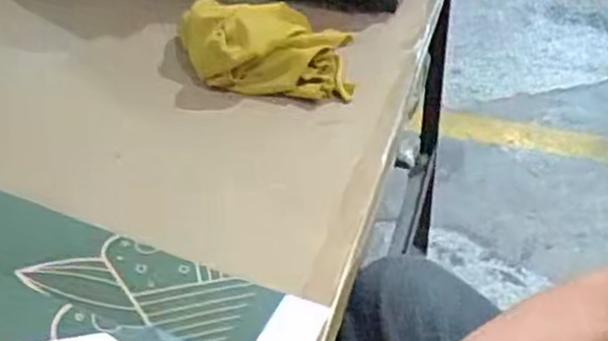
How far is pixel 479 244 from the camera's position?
5.668 feet

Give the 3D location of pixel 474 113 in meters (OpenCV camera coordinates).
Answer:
(0.549, -0.185, 2.313)

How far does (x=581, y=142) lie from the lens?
2204 mm

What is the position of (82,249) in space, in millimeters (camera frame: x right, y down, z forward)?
(-157, 56, 517)

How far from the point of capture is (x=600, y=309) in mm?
336

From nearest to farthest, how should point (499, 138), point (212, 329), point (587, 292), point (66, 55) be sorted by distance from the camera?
point (587, 292)
point (212, 329)
point (66, 55)
point (499, 138)

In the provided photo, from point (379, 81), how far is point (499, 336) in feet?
1.628

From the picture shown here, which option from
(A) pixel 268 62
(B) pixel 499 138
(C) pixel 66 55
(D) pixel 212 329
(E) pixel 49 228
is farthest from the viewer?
(B) pixel 499 138

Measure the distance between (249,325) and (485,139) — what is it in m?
1.811

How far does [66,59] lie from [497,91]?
74.14 inches

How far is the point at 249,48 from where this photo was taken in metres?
0.748

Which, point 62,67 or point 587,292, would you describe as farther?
point 62,67

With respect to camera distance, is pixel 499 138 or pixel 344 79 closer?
pixel 344 79

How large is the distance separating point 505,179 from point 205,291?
1.631 meters

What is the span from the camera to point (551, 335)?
0.326 metres

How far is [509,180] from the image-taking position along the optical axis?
199.5cm

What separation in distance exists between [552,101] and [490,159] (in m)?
0.478

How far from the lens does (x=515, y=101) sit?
2411 mm

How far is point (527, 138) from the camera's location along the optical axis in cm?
223.6

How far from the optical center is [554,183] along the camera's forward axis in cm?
200.3

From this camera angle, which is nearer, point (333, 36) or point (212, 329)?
point (212, 329)

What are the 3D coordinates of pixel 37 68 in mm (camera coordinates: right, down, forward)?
(-315, -120, 851)

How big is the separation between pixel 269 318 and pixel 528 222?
1.475 meters
